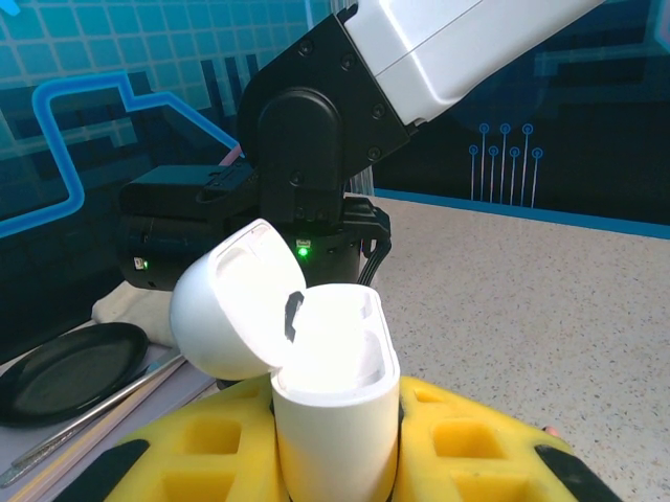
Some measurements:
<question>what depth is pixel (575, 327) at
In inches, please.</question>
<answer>Roughly 16.1 inches</answer>
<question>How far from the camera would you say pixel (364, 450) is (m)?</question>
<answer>Roughly 0.062 meters</answer>
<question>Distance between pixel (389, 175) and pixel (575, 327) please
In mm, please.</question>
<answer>Roughly 545 millimeters</answer>
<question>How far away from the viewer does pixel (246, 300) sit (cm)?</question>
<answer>Roughly 6.4 centimeters</answer>
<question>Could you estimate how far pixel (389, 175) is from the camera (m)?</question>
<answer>Roughly 0.882 meters</answer>
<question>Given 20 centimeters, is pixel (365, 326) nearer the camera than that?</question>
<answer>Yep</answer>
